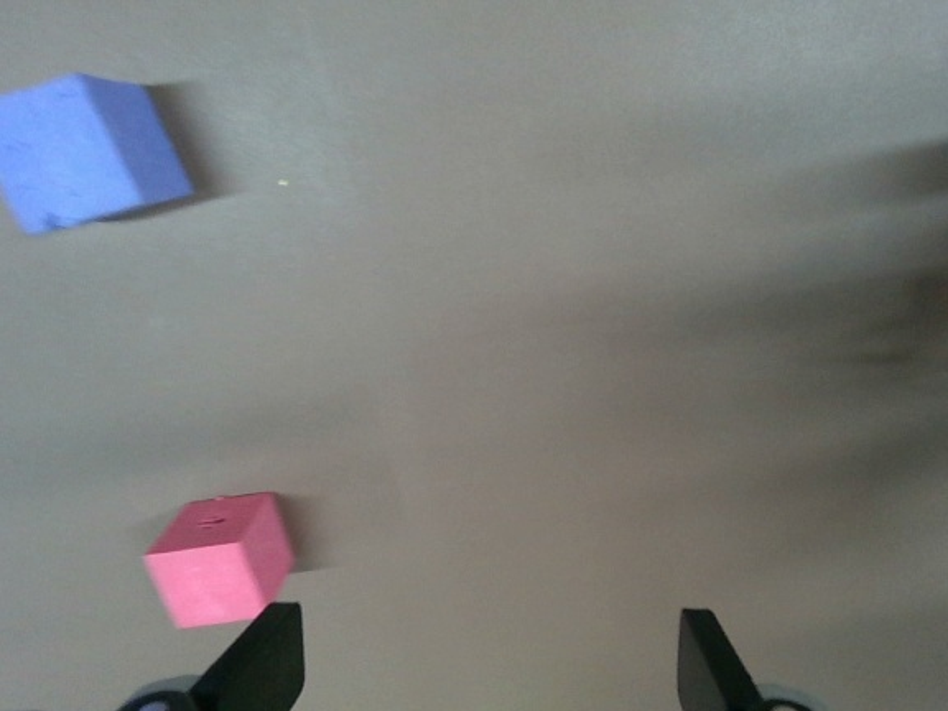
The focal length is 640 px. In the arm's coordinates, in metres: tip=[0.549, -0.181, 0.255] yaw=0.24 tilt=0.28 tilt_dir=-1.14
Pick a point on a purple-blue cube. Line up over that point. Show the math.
Purple-blue cube: pixel (83, 152)
Where the gripper would land: (492, 354)
Gap right in the picture: about -0.190 m
Gap up in the picture: about 0.125 m
Picture right, in the arm's axes = (cos(yaw), sin(yaw)) = (cos(0.24), sin(0.24)) = (0.971, 0.238)
Picture up, in the arm's axes = (-sin(yaw), cos(yaw)) = (-0.238, 0.971)
Move = gap right * picture right + gap up * picture up = -0.190 * (0.971, 0.238) + 0.125 * (-0.238, 0.971) = (-0.214, 0.076) m
Target = tip + move = (0.549, -0.181) + (-0.214, 0.076) = (0.335, -0.105) m
Length of the move = sqrt((-0.214)^2 + 0.076^2) = 0.227 m
Lined up to begin with (within 0.02 m)? 0.227 >= 0.02, so no
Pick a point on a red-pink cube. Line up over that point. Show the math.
Red-pink cube: pixel (221, 558)
Where the gripper would land: (492, 354)
Gap right in the picture: about -0.172 m
Gap up in the picture: about -0.110 m
Picture right, in the arm's axes = (cos(yaw), sin(yaw)) = (cos(0.24), sin(0.24)) = (0.971, 0.238)
Picture up, in the arm's axes = (-sin(yaw), cos(yaw)) = (-0.238, 0.971)
Move = gap right * picture right + gap up * picture up = -0.172 * (0.971, 0.238) + (-0.110) * (-0.238, 0.971) = (-0.141, -0.148) m
Target = tip + move = (0.549, -0.181) + (-0.141, -0.148) = (0.408, -0.329) m
Length of the move = sqrt((-0.141)^2 + (-0.148)^2) = 0.204 m
Lined up to begin with (within 0.02 m)? 0.204 >= 0.02, so no
